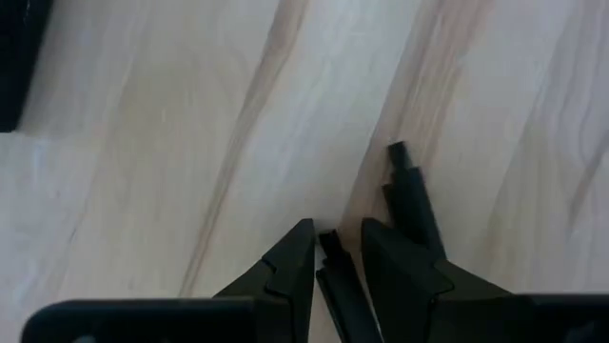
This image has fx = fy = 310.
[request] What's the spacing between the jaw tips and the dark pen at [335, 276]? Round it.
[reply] 2 cm.
